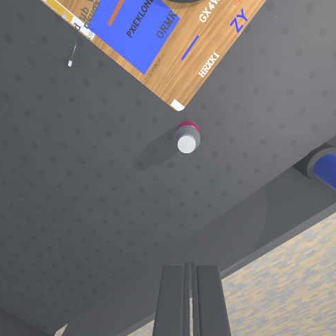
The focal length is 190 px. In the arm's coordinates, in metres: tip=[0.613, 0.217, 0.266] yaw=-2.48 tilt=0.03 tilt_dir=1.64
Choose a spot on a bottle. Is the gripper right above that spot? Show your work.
Bottle: at (187, 136)
Where the gripper would land: (190, 143)
Error right in the picture ~ -0.006 m
Error up in the picture ~ 0.011 m
Picture right, in the arm's axes = (cos(yaw), sin(yaw)) = (cos(-2.48), sin(-2.48)) = (-0.789, -0.614)
Picture up, in the arm's axes = (-sin(yaw), cos(yaw)) = (0.614, -0.789)
Move = error right * picture right + error up * picture up = -0.006 * (-0.789, -0.614) + 0.011 * (0.614, -0.789) = (0.011, -0.005) m
Goal = tip + move = (0.613, 0.217) + (0.011, -0.005) = (0.624, 0.212) m
Distance to move = sqrt(0.011**2 + (-0.005)**2) = 0.012 m
Lined up (within 0.02 m)? 0.012 < 0.02, so yes
